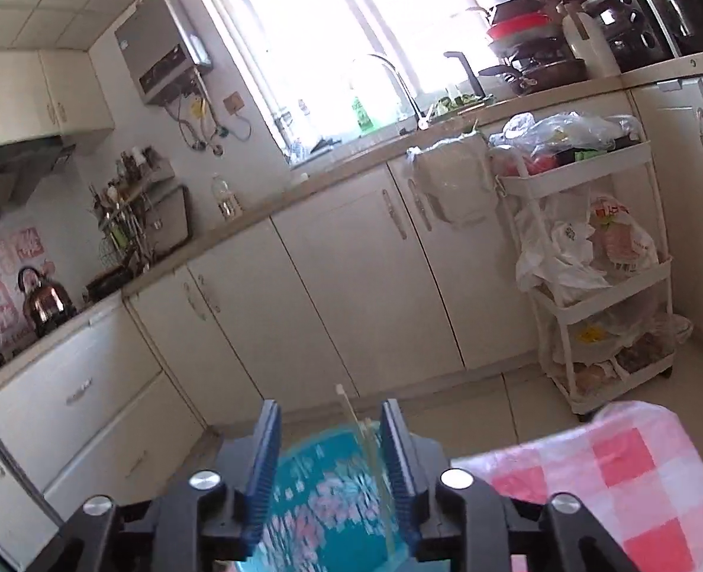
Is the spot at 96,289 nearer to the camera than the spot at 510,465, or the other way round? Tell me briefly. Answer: the spot at 510,465
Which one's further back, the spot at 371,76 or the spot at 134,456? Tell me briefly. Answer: It's the spot at 371,76.
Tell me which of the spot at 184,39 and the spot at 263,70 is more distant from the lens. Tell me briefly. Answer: The spot at 263,70 is the more distant one.
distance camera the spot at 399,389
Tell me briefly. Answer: Estimated at 1.17 m.
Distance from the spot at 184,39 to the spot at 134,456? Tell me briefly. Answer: Around 1.73 m, point to point.
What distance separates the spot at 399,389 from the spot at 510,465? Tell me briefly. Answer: I'd say 0.87 m.
